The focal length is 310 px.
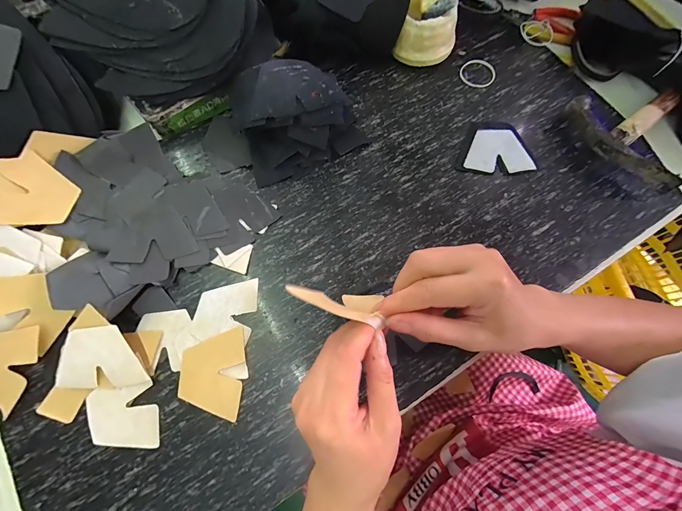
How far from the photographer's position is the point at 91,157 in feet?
1.078

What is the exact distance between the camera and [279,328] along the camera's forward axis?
1.000ft

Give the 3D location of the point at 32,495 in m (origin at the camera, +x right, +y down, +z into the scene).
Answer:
(-0.265, 0.207, 0.262)

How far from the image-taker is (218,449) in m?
0.273

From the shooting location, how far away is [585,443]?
252mm

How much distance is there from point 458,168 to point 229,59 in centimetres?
28.4

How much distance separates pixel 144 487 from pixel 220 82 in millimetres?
407

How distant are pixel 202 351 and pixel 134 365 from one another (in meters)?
0.057

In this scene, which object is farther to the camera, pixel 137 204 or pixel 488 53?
pixel 488 53

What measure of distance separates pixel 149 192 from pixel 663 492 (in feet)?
1.561

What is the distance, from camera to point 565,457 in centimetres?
23.8

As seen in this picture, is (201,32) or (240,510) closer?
(240,510)

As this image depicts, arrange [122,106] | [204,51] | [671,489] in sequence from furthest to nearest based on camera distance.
[122,106], [204,51], [671,489]

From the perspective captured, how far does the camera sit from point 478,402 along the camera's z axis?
39.2 cm

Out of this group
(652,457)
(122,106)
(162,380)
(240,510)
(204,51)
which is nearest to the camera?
(652,457)

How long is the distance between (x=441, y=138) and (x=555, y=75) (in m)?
0.185

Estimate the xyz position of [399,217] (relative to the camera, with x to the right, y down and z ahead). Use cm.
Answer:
(6.6, -4.3, 34.2)

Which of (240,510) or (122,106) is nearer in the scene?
(240,510)

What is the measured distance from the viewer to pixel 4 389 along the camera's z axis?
0.280m

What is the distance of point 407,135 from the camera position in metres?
0.373

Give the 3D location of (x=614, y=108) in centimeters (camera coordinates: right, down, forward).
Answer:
(34.9, -18.8, 38.9)

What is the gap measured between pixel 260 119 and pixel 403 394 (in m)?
0.307

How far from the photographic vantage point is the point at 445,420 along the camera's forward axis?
15.31 inches
